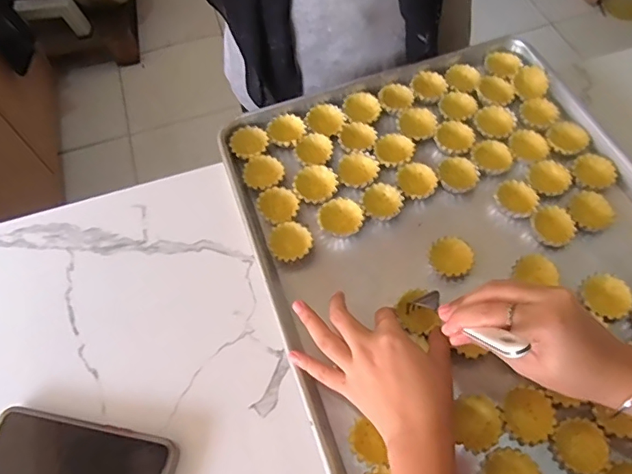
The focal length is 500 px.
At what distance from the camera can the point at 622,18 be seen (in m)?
1.766

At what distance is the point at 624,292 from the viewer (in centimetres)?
44.1

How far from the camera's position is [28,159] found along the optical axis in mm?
1339

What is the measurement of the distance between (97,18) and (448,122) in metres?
1.604

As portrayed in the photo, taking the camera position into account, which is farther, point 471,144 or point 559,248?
point 471,144

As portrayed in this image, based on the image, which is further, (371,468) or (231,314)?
(231,314)

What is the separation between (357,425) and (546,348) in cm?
17.5

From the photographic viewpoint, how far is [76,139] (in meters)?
1.645

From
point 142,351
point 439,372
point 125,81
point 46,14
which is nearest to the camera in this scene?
point 439,372

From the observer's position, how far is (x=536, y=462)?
389mm

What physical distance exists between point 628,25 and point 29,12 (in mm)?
2116

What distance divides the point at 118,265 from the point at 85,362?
3.91 inches

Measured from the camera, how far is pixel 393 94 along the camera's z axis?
0.594m

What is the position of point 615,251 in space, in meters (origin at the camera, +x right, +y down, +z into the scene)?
(0.300, 0.015, 0.478)

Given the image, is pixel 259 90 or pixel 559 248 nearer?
pixel 559 248

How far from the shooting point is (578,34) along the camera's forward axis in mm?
1878

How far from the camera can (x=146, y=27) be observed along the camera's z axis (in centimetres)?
194.4

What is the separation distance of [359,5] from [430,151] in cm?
17.9

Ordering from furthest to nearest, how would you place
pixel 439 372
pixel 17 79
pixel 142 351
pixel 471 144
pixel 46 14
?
pixel 46 14 → pixel 17 79 → pixel 471 144 → pixel 142 351 → pixel 439 372

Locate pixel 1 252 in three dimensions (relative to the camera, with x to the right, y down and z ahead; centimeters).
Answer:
(-32.2, 1.6, 53.3)

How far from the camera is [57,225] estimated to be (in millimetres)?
545

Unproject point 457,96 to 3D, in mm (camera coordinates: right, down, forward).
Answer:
(170, -168, 582)

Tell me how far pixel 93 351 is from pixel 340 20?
17.04 inches
